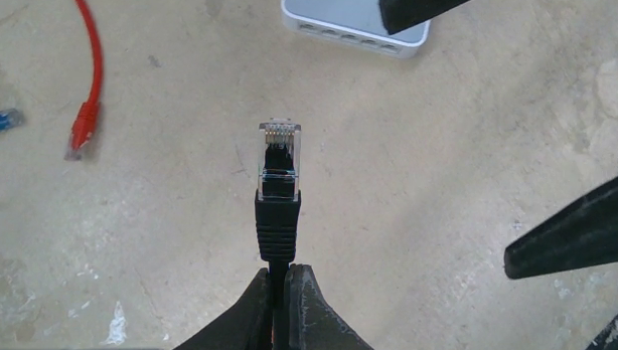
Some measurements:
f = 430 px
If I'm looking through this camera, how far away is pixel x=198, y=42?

~12.7 inches

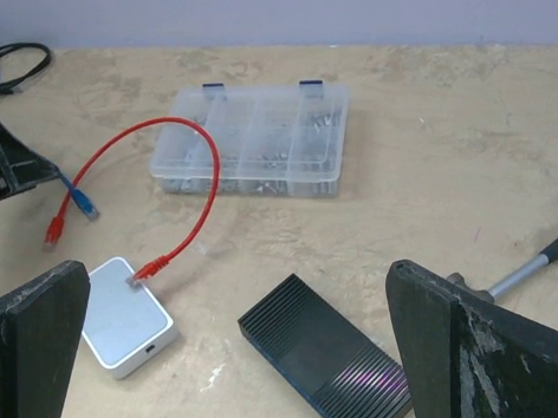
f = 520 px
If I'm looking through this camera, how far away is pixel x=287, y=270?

~19.0 inches

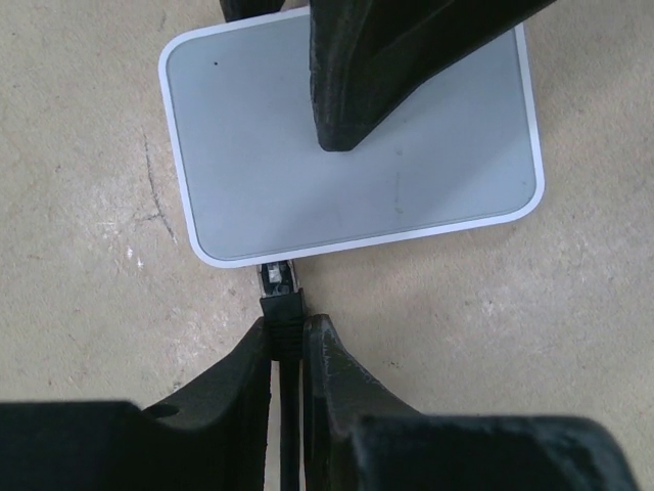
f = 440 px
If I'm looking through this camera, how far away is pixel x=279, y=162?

~4.9 inches

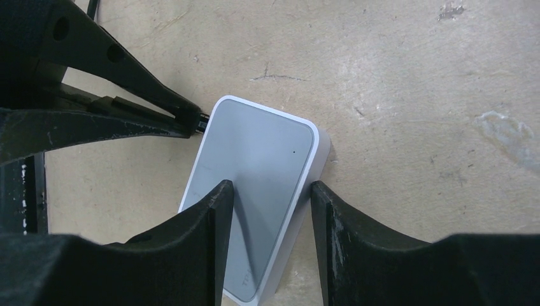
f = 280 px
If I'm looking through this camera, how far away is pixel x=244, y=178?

~5.9 inches

